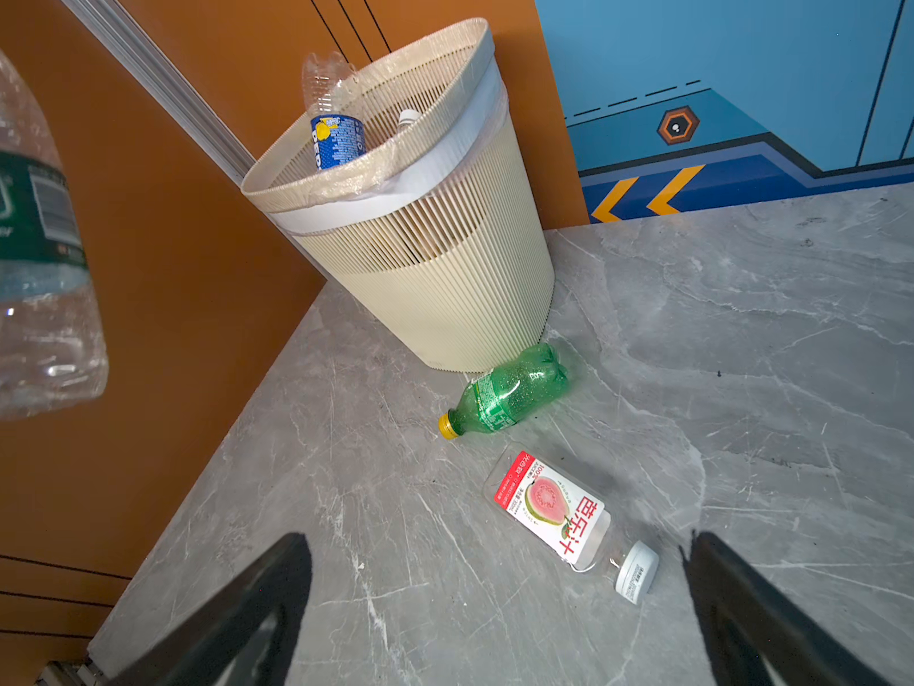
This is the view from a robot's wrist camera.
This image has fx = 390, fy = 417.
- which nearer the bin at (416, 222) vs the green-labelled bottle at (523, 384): the bin
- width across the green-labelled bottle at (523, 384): 59mm
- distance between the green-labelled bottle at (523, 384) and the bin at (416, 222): 189mm
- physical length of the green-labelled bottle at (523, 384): 158mm
